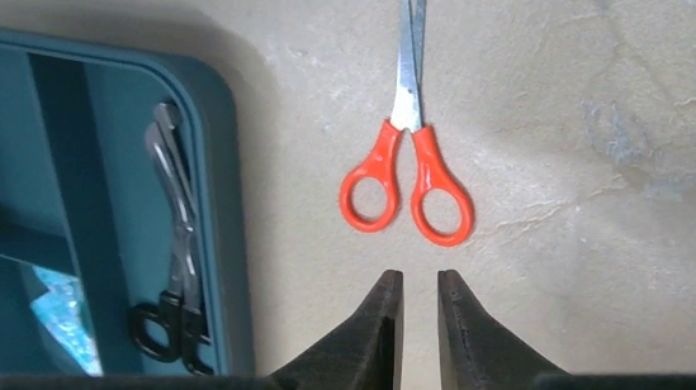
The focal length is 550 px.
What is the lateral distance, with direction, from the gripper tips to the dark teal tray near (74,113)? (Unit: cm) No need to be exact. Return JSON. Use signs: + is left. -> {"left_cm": 15}
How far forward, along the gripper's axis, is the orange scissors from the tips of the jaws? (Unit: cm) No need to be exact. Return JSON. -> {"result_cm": 7}
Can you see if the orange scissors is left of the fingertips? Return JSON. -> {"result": true}
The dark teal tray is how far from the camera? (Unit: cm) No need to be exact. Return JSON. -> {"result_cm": 23}
